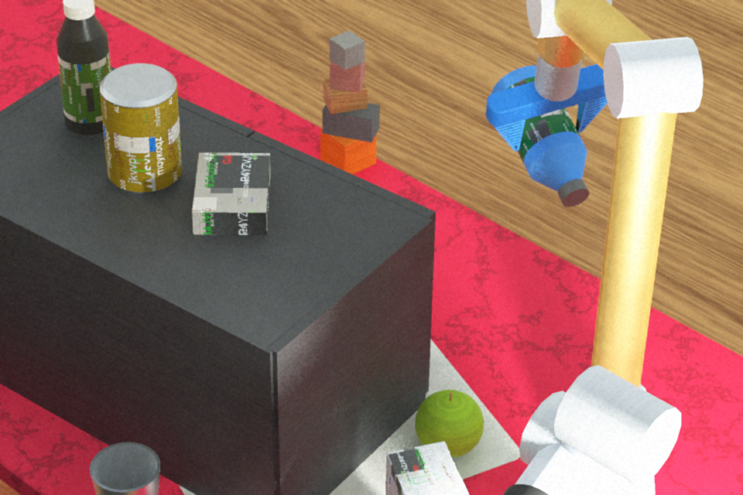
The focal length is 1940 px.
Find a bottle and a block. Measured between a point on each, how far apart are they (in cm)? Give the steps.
Bottle: at (550, 146), depth ≈ 198.5 cm
Block: at (347, 49), depth ≈ 224.2 cm
Gap across the image ≈ 24.6 cm
Depth gap = 224.2 − 198.5 = 25.7 cm
Total distance = √(gap across the image² + depth gap²) = √(24.6² + 25.7²) = 35.6 cm
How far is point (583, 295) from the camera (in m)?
2.174
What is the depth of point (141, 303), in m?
1.812
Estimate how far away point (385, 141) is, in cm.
346.4
